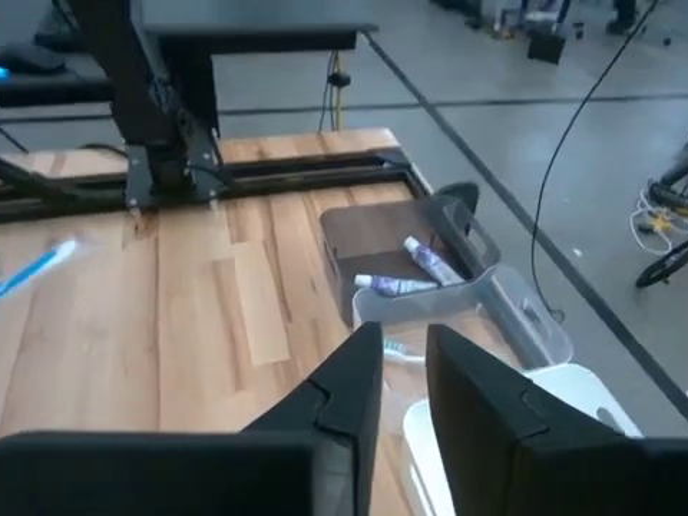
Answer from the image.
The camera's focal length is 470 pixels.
Operator: What's the camera depth reading for the point at [443, 154]?
1) 8.5 ft
2) 4.8 ft
Robot: 1
Operator: The point at [599, 353] — depth?
1) 1.2 ft
2) 2.5 ft
3) 0.6 ft
4) 5.2 ft
Robot: 4
Operator: In this picture, how far from the camera is the point at [566, 406]?
Robot: 0.2 ft.
Operator: Which is the more distant of the point at [202, 106] and the point at [627, 78]?
1) the point at [202, 106]
2) the point at [627, 78]
Robot: 2
